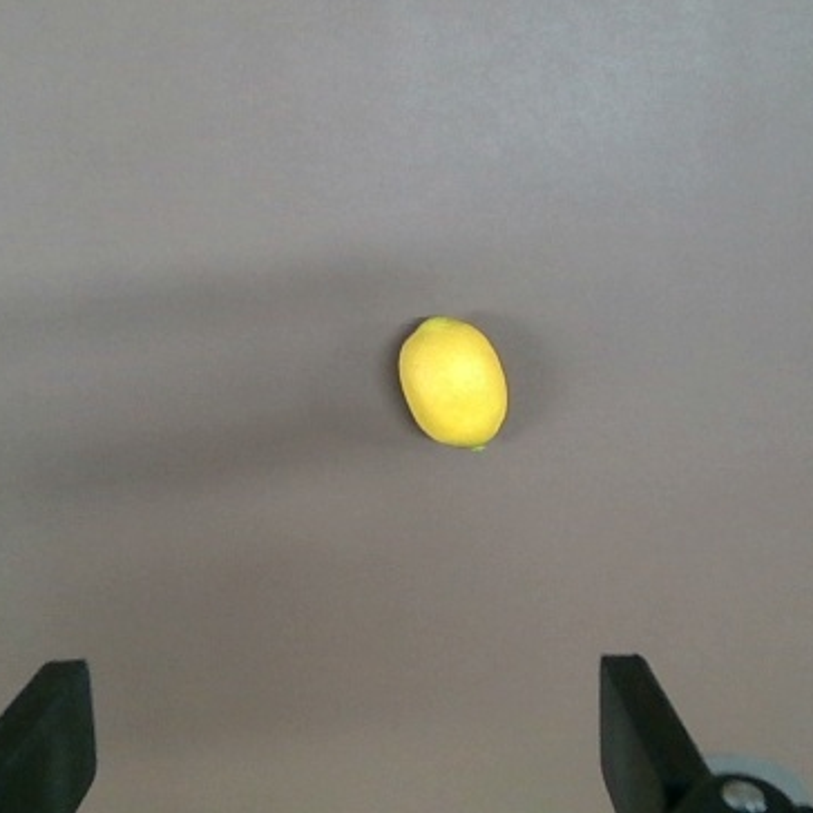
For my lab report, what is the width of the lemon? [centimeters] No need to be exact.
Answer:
That'd be about 6cm.
